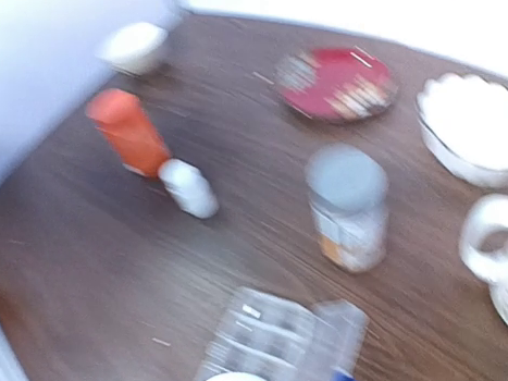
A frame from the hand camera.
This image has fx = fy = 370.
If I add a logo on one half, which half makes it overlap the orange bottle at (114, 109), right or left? left
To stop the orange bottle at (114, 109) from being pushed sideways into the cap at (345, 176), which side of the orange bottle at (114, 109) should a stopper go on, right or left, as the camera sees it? right
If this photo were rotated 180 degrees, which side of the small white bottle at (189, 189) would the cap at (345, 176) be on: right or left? left
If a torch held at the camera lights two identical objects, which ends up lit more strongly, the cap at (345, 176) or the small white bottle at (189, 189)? the cap
